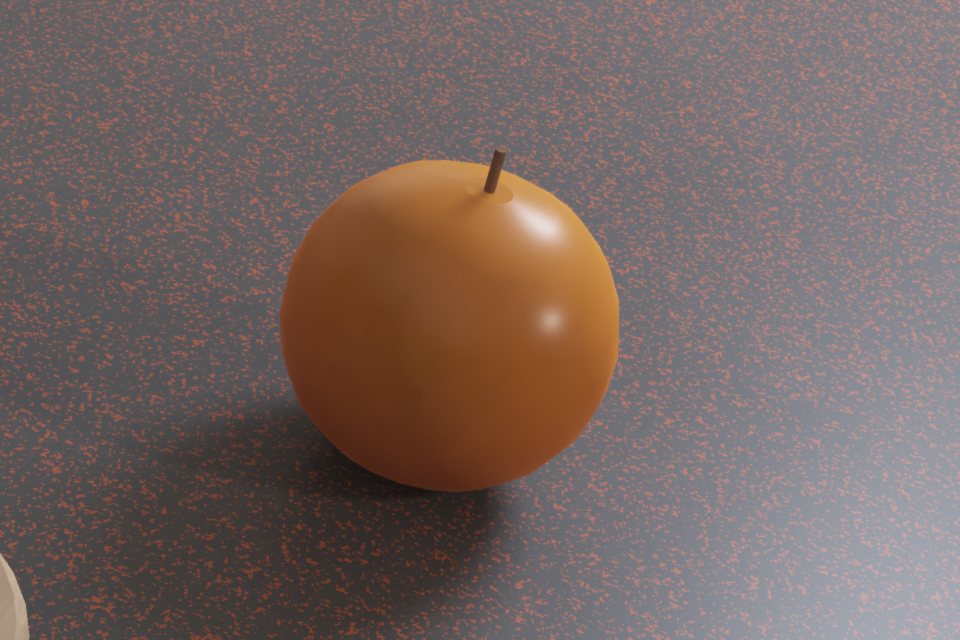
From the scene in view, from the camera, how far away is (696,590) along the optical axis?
590 mm

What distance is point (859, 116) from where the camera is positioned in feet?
2.735

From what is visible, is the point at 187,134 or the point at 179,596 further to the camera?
the point at 187,134

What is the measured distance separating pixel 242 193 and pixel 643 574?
0.544 feet

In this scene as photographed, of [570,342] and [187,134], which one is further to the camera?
[187,134]

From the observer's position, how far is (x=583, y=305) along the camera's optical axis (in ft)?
1.864

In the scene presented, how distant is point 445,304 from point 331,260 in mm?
29

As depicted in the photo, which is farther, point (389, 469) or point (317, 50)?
point (317, 50)

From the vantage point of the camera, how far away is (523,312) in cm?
55.8

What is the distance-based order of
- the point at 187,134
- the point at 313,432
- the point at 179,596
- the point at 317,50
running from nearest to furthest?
the point at 179,596 < the point at 313,432 < the point at 187,134 < the point at 317,50

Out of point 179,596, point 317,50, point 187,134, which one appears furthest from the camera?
point 317,50

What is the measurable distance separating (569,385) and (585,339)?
1.0cm

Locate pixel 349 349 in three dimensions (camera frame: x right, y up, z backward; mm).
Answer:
(-27, -6, -561)

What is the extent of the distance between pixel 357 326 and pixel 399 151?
18.1 cm

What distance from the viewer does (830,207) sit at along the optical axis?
0.773 metres

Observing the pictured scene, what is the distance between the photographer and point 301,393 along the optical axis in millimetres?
579

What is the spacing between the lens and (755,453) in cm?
64.6

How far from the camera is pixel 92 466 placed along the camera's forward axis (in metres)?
0.572

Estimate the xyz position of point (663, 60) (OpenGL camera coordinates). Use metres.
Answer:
(0.057, 0.081, -0.832)

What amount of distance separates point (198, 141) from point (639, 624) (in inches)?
8.14

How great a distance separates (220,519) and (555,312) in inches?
3.29

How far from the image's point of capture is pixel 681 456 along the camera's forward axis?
636 millimetres

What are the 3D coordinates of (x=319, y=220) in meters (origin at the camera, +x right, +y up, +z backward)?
(-0.035, 0.022, -0.583)
